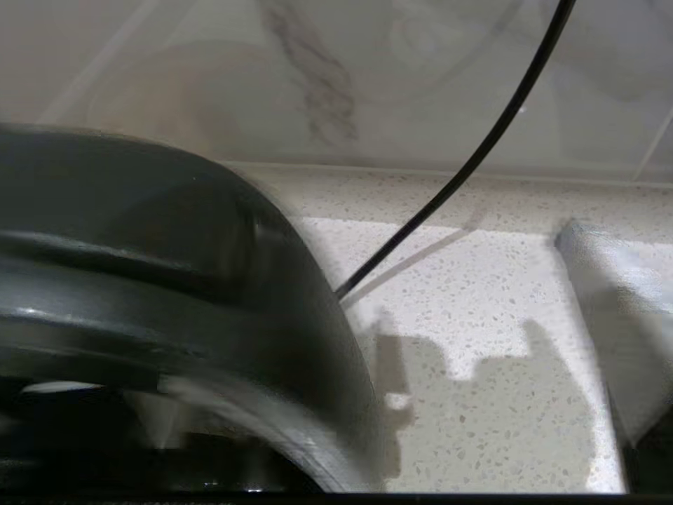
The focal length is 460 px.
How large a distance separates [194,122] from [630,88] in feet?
0.942

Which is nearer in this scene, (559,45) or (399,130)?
(559,45)

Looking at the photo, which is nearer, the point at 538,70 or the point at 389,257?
the point at 538,70

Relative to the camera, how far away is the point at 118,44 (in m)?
0.296

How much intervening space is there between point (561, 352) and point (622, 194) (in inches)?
5.02

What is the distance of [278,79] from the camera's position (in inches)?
11.74

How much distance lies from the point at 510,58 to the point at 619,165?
0.384 ft

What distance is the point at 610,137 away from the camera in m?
0.292

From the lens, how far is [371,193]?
1.163ft

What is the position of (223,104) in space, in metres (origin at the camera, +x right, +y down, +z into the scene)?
(-0.079, -0.103, 0.321)

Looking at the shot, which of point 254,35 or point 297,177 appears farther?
point 297,177

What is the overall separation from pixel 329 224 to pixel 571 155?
18.3 centimetres

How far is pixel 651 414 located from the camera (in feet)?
0.291

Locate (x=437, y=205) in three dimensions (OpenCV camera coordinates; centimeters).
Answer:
(7.5, -3.4, 33.7)

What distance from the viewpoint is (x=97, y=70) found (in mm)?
313

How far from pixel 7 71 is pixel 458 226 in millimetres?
345

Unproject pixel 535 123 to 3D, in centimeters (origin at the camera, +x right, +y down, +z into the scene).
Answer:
(13.0, -8.4, 29.4)

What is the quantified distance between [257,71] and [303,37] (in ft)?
0.132

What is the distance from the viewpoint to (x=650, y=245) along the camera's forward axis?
1.068 ft

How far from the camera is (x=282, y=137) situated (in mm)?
335

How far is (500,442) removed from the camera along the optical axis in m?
0.259
